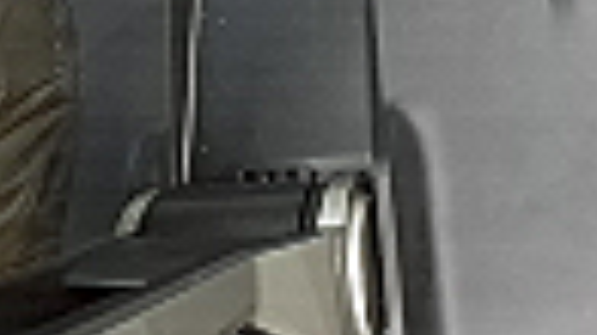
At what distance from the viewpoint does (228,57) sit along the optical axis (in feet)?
1.692

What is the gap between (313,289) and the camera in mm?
300

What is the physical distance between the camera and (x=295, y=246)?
0.290m

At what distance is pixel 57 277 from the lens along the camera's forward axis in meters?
0.272

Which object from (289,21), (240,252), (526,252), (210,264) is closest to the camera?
(210,264)

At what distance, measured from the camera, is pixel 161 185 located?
492 mm

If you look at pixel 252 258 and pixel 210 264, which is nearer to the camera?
pixel 210 264

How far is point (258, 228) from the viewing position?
0.343 meters

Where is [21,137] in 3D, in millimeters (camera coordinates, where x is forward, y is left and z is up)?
(281, 142, 16)

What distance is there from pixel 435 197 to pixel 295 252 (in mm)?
160

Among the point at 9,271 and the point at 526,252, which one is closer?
the point at 9,271

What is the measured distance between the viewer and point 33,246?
0.302 m

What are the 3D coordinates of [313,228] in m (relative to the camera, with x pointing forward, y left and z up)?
(0.333, -0.009, -0.036)

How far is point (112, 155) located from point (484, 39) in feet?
1.126

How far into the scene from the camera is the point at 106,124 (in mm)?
522

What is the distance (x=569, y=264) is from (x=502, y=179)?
0.237ft

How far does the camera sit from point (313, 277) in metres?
0.300

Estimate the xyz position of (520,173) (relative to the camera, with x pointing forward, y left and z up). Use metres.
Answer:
(0.399, -0.160, -0.004)

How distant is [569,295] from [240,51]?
1.099ft

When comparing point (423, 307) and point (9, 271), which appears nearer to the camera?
point (9, 271)

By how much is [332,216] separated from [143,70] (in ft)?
0.876

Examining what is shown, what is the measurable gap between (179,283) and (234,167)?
0.299 metres

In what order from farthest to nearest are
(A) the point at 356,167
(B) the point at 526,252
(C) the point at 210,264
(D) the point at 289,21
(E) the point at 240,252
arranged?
(D) the point at 289,21, (A) the point at 356,167, (B) the point at 526,252, (E) the point at 240,252, (C) the point at 210,264
